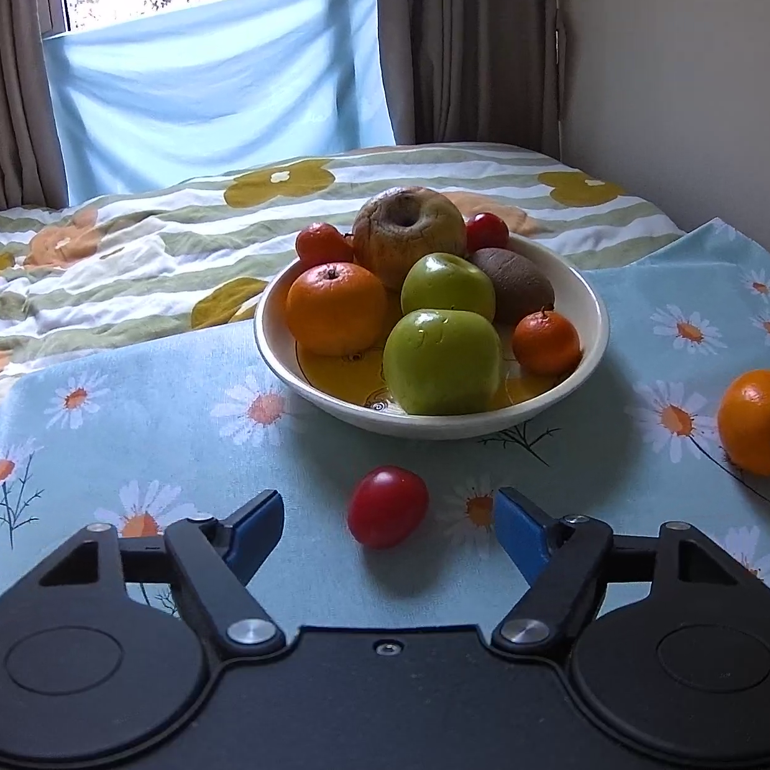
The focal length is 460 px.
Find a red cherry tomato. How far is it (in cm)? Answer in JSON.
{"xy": [388, 506], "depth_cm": 17.4}
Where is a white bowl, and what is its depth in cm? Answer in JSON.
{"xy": [589, 360], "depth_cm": 20.7}
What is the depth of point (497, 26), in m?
1.052
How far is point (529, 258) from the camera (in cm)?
29.3
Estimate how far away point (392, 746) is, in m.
0.041
